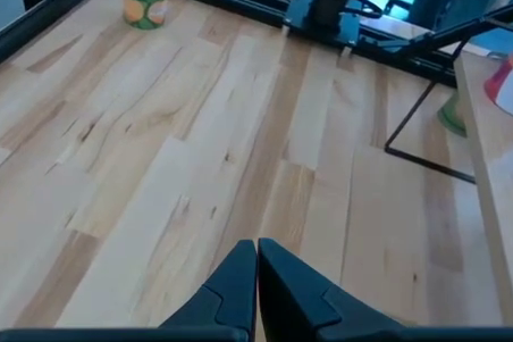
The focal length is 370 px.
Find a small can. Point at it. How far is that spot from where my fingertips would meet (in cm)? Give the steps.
Where the fingertips would meet: pixel (255, 255), depth ≈ 11.0 cm
Small can: pixel (151, 10), depth ≈ 53.1 cm
Forward = object depth - fingertip depth = 53.1 - 11.0 = 42.1 cm
Right of the fingertips ≈ -11.2 cm
Down from the fingertips ≈ -28.1 cm
Total distance = √(forward² + right² + down²) = √(42.1² + (-11.2)² + (-28.1)²) = 51.8 cm
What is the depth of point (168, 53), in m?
0.524
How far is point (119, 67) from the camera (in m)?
0.487
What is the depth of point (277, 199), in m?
0.402
